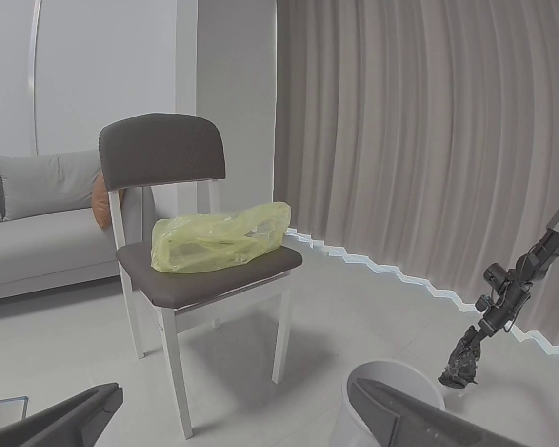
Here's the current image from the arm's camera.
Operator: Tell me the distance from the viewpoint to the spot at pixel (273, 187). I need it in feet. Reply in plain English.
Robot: The camera sees the spot at pixel (273, 187) at a depth of 8.5 ft.
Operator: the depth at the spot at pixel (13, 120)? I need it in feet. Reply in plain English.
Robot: Seen from the camera, the spot at pixel (13, 120) lies at a depth of 3.5 ft.
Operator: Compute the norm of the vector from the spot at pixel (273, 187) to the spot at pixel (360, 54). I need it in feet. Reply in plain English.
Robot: The distance of the spot at pixel (273, 187) from the spot at pixel (360, 54) is about 4.7 ft.
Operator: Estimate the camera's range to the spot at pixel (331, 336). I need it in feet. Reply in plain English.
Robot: Relative to the camera, the spot at pixel (331, 336) sits at a depth of 3.2 ft.
